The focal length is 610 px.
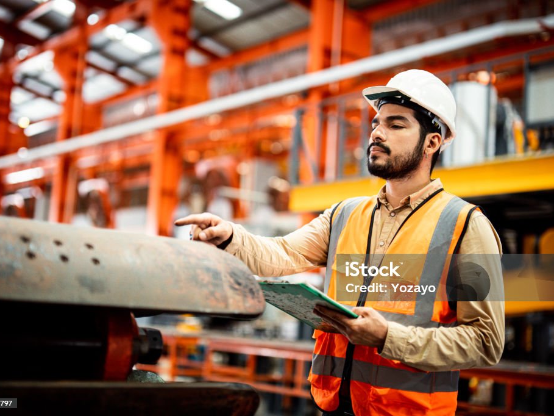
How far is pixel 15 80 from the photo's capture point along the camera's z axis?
75.5 ft

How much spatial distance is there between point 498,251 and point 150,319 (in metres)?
13.6

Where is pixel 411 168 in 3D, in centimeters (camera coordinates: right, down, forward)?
(50, -15, 225)

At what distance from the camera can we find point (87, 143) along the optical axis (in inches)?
675

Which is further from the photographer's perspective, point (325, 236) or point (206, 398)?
point (325, 236)

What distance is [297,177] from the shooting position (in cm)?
987

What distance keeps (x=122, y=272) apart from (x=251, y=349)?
8412 mm

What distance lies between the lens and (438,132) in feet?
7.58

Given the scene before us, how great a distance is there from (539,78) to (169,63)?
421 inches

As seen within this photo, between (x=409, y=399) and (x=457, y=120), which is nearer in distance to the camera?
(x=409, y=399)

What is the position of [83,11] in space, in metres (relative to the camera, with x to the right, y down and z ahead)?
(-5.96, -6.04, 18.75)

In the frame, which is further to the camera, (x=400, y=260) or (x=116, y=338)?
(x=400, y=260)

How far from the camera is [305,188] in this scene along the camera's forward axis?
9431 mm

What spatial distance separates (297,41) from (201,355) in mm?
9272

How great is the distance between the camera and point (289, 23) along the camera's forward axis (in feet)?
58.2

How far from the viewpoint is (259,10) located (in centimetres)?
1751

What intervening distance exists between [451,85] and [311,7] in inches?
277

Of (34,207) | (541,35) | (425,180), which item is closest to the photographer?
(425,180)

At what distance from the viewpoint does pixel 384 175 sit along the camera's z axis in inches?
88.7

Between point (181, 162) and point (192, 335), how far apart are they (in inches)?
248

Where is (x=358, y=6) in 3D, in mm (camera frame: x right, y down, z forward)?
(2006, -4948, 14958)

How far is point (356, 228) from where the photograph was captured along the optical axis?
2345mm

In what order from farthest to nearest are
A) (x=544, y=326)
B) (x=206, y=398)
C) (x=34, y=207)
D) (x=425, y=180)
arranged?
1. (x=34, y=207)
2. (x=544, y=326)
3. (x=425, y=180)
4. (x=206, y=398)
